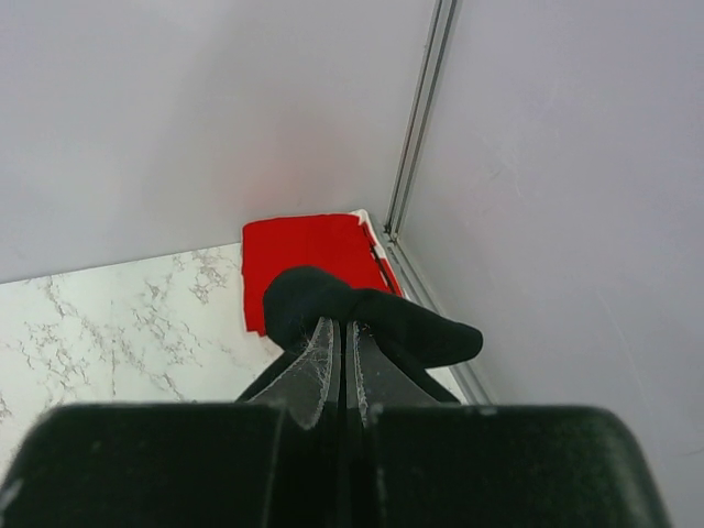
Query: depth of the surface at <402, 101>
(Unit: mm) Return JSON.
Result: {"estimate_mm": 752}
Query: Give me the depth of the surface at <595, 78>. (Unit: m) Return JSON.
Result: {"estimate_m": 0.46}
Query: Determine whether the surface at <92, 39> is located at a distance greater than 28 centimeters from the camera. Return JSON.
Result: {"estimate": true}
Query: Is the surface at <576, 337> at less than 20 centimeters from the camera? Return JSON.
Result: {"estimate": false}
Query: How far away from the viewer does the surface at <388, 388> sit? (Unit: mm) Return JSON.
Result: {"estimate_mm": 83}
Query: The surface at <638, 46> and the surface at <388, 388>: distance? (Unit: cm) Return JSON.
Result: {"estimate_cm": 48}
